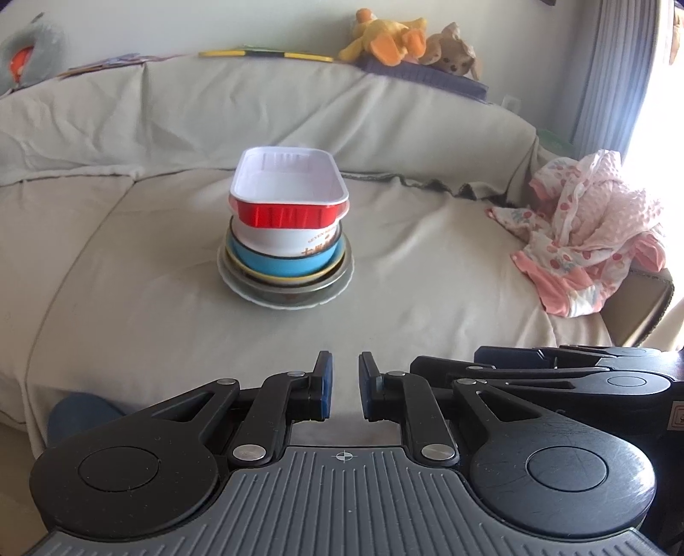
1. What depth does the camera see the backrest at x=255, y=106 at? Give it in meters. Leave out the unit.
0.646
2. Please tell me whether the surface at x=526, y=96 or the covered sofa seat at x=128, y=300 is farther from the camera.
surface at x=526, y=96
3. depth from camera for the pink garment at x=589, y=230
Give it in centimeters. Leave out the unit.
55.3
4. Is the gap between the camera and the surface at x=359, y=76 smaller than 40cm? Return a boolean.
False
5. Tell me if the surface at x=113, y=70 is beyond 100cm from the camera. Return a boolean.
False
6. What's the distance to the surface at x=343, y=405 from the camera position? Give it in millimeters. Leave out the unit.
345
